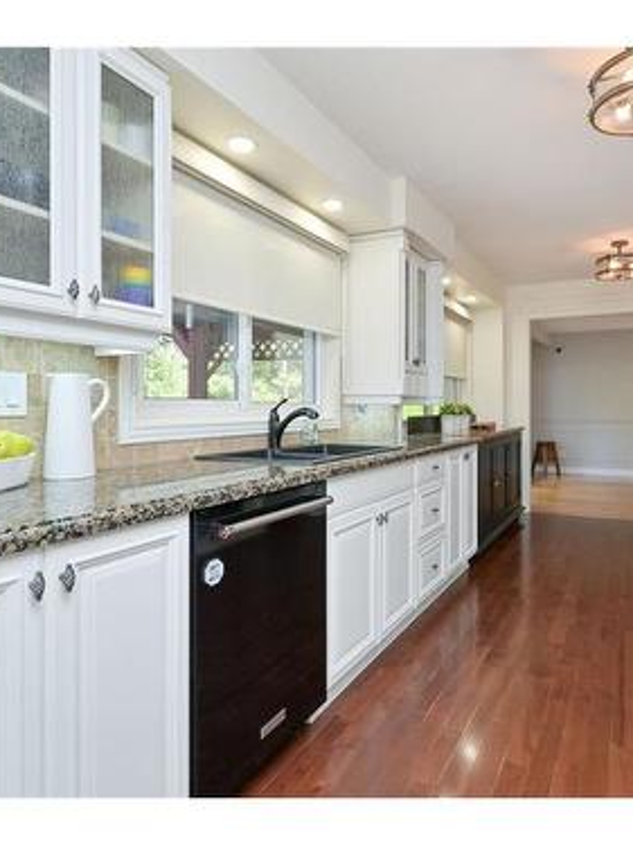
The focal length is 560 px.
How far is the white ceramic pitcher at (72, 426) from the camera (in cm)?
158.5
